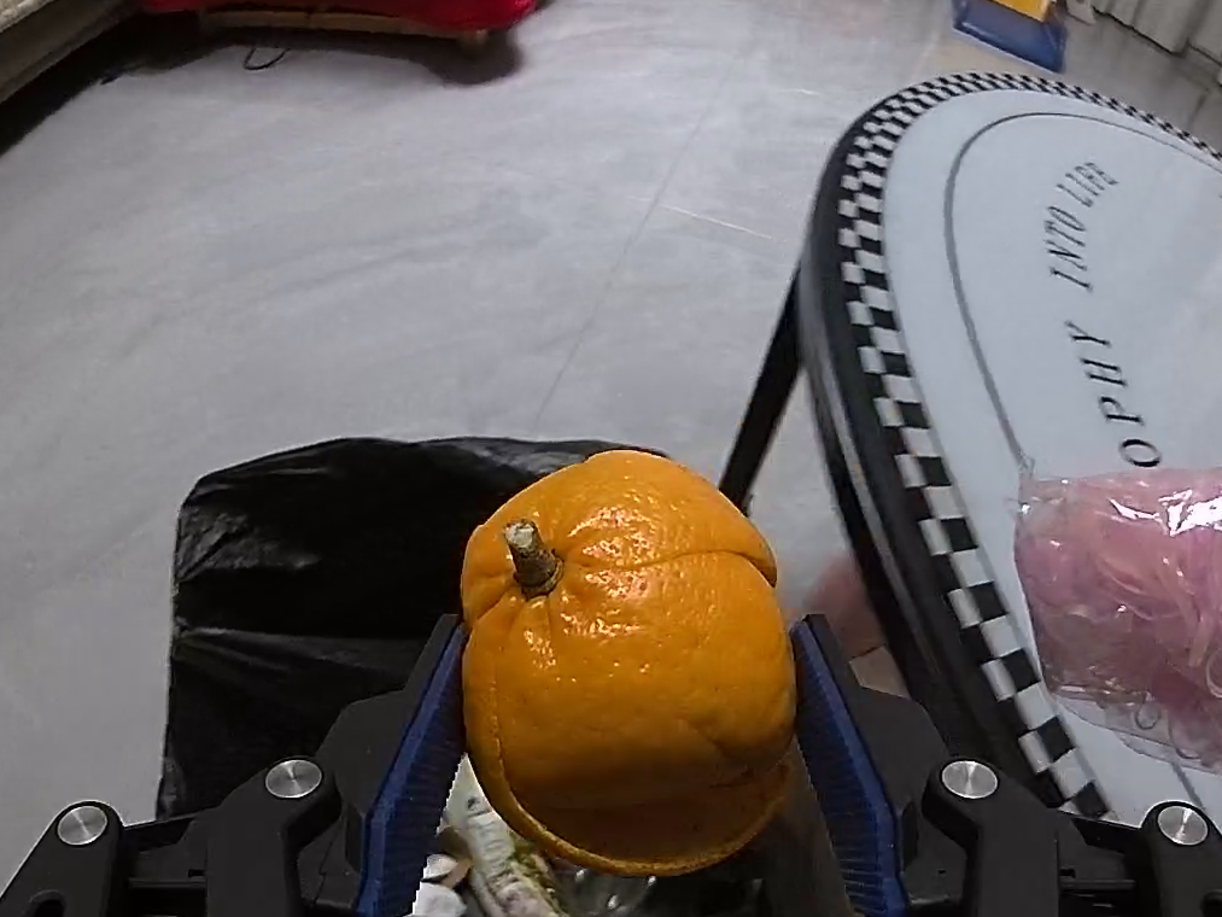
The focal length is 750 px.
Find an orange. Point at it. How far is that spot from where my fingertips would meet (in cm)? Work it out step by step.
Where the fingertips would meet: pixel (636, 665), depth: about 13.1 cm
Orange: pixel (629, 656), depth: about 9.4 cm
Forward = object depth - fingertip depth = 9.4 - 13.1 = -3.7 cm
Right of the fingertips: about -0.1 cm
Down from the fingertips: about -1.1 cm
Total distance = sqrt(forward^2 + right^2 + down^2) = sqrt((-3.7)^2 + (-0.1)^2 + (-1.1)^2) = 3.9 cm
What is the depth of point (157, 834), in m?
0.066
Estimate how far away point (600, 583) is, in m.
0.099
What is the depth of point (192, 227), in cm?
88.6
